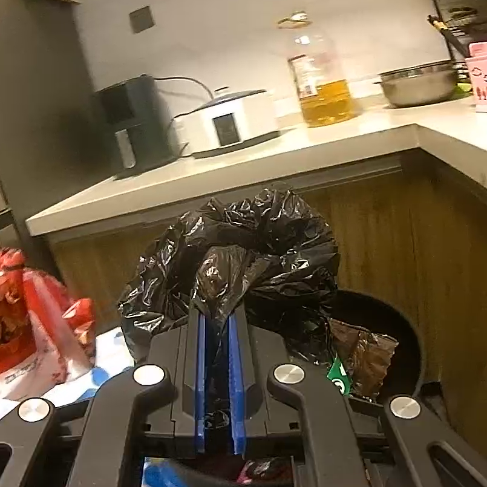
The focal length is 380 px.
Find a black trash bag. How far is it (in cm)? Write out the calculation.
Location: (269, 248)
Edge pixels: (135, 274), (335, 276)
Size in the image = sqrt((335 - 135)**2 + (276 - 274)**2) = 200 px
True size ~ 7.6 cm
Distance from the camera = focal length * true size / size in the image = 380 * 7.6 / 200 = 14.4 cm
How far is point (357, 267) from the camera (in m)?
0.765
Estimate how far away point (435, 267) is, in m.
0.706
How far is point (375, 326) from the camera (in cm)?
30.1
